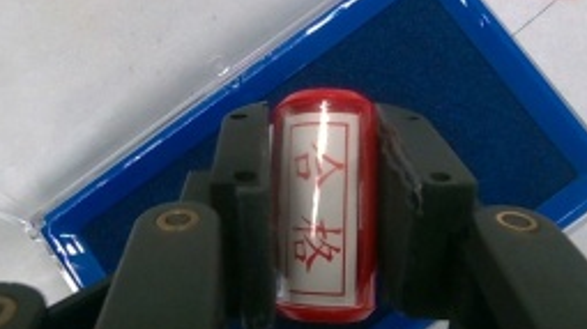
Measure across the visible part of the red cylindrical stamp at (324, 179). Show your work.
Physical span ≈ 4.8 cm
Edges: (324, 90), (324, 320)
Span in pixels = 320 − 90 = 230 px
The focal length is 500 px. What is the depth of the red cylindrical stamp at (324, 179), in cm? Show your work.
Depth = focal length × physical span ÷ span in pixels = 500 × 4.8 ÷ 230 = 10.4 cm
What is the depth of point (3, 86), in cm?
15.6
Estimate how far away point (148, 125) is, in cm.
15.2
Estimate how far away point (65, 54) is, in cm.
15.5
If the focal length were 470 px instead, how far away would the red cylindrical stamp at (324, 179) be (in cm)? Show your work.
Depth = focal length × physical span ÷ span in pixels = 470 × 4.8 ÷ 230 = 9.8 cm
